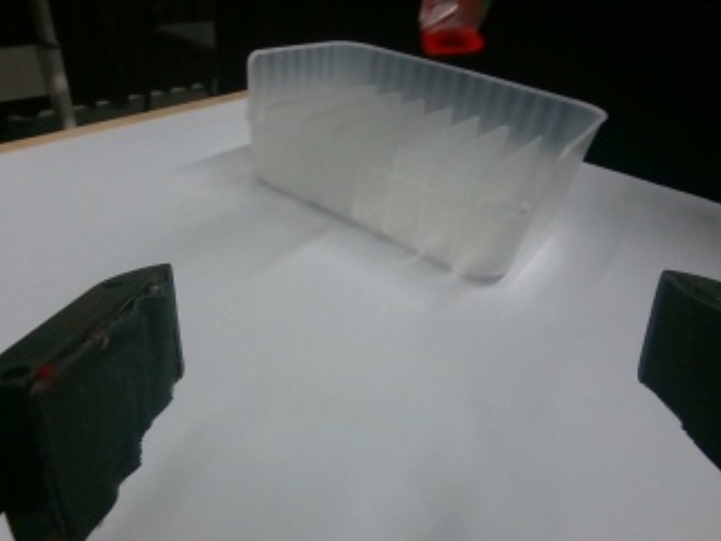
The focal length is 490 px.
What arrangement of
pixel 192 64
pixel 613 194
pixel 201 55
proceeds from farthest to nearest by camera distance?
pixel 192 64 → pixel 201 55 → pixel 613 194

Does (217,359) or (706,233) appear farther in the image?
(706,233)

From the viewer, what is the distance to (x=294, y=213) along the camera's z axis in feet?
1.168

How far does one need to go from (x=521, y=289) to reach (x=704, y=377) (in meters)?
0.238

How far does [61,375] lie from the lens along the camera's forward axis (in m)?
0.059

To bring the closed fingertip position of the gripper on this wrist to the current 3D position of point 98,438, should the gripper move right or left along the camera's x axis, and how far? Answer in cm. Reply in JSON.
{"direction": "left", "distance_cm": 4.7}

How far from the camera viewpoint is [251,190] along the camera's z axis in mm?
376

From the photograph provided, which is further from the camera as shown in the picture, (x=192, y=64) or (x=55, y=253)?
(x=192, y=64)

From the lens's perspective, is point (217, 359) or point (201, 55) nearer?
point (217, 359)

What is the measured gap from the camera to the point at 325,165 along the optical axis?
0.332 metres

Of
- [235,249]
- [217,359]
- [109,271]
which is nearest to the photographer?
[217,359]

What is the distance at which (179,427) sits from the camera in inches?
7.88

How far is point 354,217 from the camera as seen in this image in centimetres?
34.2

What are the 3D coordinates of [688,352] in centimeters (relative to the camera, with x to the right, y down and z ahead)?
(5.5, 1.4, 8.1)

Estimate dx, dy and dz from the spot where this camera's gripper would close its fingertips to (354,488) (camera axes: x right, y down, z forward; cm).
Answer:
(-1.3, 7.6, 7.4)

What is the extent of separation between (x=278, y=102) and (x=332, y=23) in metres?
0.969

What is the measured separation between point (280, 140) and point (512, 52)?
536mm

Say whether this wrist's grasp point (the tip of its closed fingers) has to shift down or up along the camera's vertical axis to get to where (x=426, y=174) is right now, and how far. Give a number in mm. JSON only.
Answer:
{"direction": "up", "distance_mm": 67}

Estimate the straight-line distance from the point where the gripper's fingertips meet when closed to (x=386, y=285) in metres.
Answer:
0.184

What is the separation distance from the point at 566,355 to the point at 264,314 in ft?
0.539

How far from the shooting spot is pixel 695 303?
80mm

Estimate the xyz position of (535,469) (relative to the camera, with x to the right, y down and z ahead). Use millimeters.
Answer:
(73, 83, 202)

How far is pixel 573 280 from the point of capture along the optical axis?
0.326 meters

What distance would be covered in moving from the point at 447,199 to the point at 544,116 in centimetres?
13.8

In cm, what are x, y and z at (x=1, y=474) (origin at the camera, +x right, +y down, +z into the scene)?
(-4.2, 2.4, 5.7)

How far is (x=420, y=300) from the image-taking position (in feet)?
0.946

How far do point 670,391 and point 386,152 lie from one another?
0.253 meters
